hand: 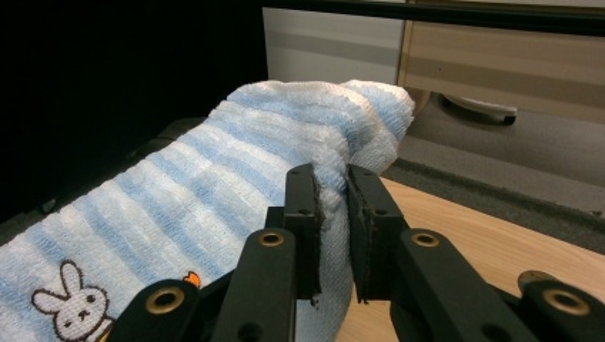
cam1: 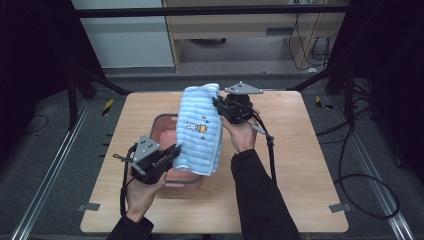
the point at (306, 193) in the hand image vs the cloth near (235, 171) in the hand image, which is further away the cloth near (235, 171) in the hand image
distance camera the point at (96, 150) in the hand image approximately 1.35 m
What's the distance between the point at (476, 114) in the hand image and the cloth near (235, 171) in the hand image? approximately 1.90 m
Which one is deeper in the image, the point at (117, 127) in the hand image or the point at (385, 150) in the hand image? the point at (117, 127) in the hand image
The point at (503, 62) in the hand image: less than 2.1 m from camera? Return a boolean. true
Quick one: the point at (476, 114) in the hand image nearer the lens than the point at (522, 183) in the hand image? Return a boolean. false
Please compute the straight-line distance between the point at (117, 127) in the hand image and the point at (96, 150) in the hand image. approximately 0.13 m
